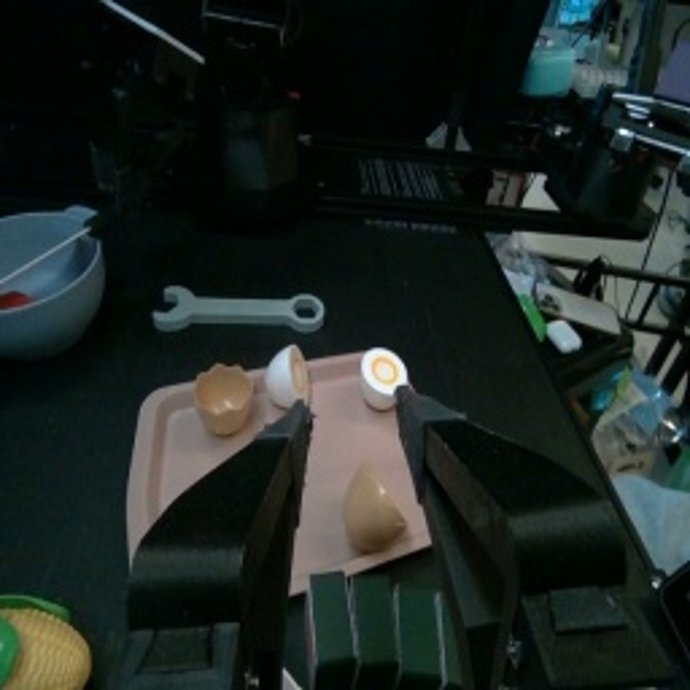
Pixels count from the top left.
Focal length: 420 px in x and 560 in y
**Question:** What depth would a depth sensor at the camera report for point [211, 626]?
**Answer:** It's about 6.9 cm away.

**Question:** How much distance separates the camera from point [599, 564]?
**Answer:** Looks like 7.2 cm.

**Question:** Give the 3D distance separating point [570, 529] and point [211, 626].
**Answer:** About 6.2 cm, straight-line.

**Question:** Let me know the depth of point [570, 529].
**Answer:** Roughly 7.2 cm from the viewpoint.

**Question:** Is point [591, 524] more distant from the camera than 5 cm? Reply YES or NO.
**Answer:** YES

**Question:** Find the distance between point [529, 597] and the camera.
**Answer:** I'd estimate 7.1 cm.

